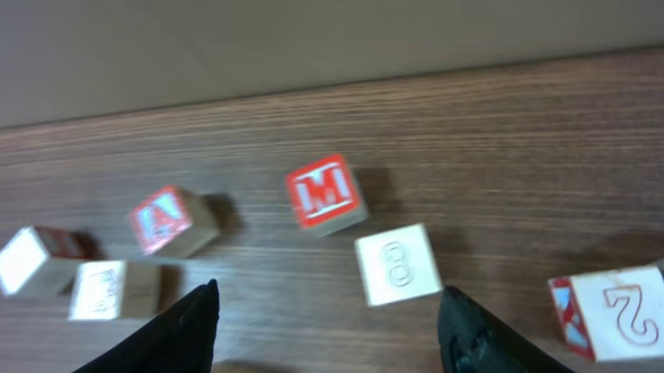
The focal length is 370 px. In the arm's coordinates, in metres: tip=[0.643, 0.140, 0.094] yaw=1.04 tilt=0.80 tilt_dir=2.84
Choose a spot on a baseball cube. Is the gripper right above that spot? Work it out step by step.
Baseball cube: at (34, 265)
Where the gripper would land: (372, 301)
Offset right in the image ≈ -0.194 m
Offset up in the image ≈ 0.017 m
Image right, in the arm's axes = (cos(yaw), sin(yaw)) = (cos(1.04), sin(1.04)) = (0.506, 0.862)
Image up, in the arm's axes = (-sin(yaw), cos(yaw)) = (-0.862, 0.506)
Move = offset right × image right + offset up × image up = -0.194 × (0.506, 0.862) + 0.017 × (-0.862, 0.506) = (-0.113, -0.159) m
Goal = tip + move = (0.643, 0.140) + (-0.113, -0.159) = (0.530, -0.019) m
Distance to move = √((-0.113)² + (-0.159)²) = 0.195 m
Lined up (within 0.02 m)? 0.195 ≥ 0.02, so no
